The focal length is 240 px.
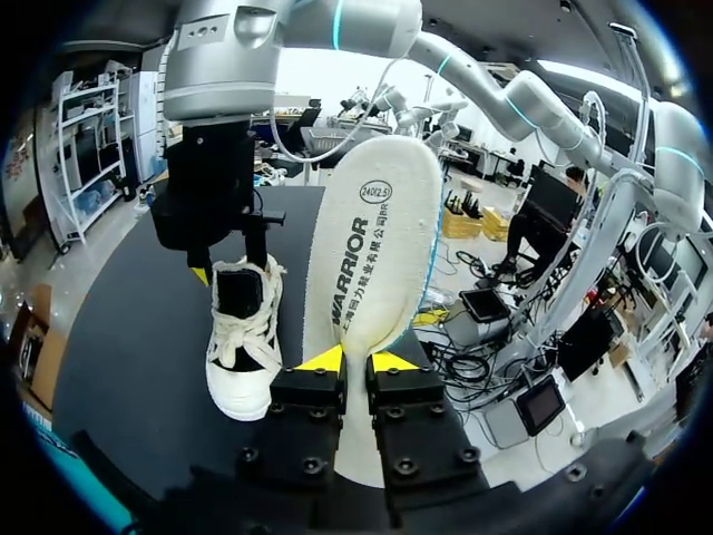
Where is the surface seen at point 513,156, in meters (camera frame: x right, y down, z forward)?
(4.063, -2.767, 4.781)

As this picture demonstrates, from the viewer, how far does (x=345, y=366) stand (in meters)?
0.101

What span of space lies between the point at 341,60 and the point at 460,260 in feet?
14.130

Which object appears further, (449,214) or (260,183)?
(449,214)

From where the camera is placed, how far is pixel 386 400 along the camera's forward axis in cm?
7.2

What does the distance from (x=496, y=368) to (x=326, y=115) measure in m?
4.622

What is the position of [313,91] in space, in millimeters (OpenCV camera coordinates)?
(-880, -3312, 3673)

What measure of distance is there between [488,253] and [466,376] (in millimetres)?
1574

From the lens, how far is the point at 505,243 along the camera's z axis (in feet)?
7.892

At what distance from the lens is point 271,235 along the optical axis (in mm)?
495

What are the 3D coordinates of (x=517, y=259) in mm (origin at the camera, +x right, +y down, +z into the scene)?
(1659, -26, 2064)

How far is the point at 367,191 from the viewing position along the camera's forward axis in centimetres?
11.4

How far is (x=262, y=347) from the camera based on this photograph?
228 mm

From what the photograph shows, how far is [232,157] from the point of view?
153mm

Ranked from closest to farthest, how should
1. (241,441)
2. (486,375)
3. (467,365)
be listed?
(241,441) < (486,375) < (467,365)

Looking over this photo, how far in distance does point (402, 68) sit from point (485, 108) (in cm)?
437.8

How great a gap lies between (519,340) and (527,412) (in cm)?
39.0

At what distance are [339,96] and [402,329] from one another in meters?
4.987

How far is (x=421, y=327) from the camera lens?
122.5 cm

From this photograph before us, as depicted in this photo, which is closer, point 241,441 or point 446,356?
point 241,441

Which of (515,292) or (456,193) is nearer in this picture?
(515,292)

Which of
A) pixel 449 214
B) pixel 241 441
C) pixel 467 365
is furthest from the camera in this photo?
pixel 449 214

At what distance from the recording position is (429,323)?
127.0 cm
